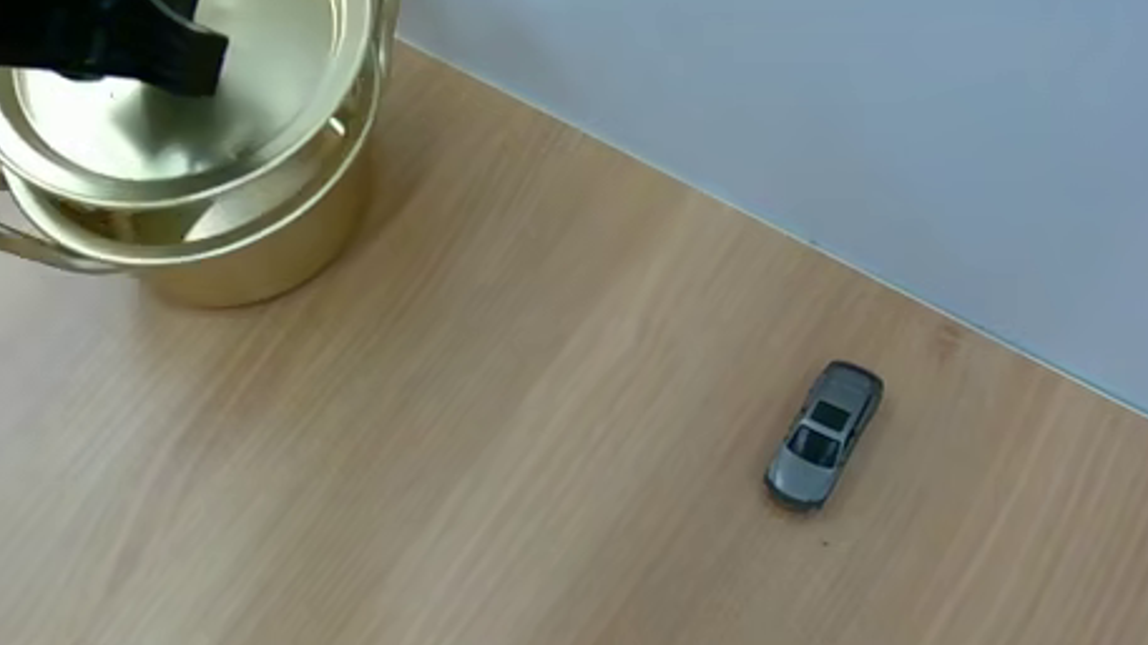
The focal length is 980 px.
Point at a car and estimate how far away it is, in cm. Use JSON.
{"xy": [847, 395], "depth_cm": 39.2}
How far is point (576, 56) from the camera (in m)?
0.439
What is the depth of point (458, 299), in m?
0.451
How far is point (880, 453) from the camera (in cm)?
40.4
